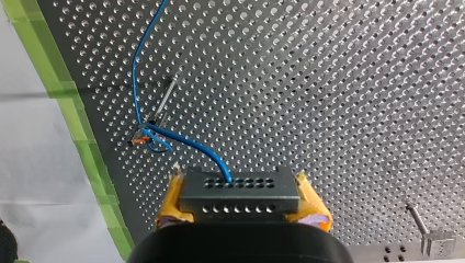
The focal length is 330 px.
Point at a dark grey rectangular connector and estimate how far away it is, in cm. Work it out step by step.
Position in the image: (260, 197)
Endpoints: (180, 193), (297, 193)
Size in the image = 297 - 180 = 117 px
Real size: about 4.0 cm
Distance from the camera = focal length * real size / size in the image = 330 * 4.0 / 117 = 11.3 cm
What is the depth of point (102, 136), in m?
0.563
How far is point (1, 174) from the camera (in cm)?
64.6
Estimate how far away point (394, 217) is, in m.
0.627
